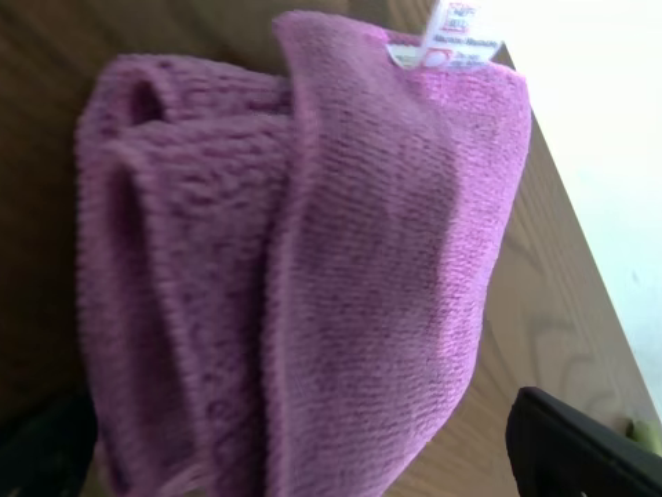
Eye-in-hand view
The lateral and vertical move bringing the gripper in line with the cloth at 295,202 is 0.1 cm to the right and 4.3 cm up.
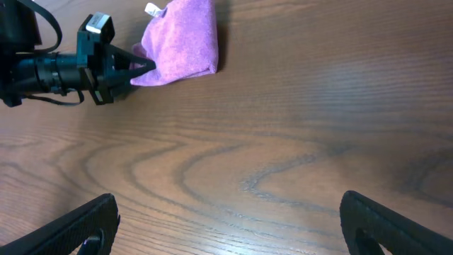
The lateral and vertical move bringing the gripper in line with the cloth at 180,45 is 6.5 cm to the left and 4.0 cm up.
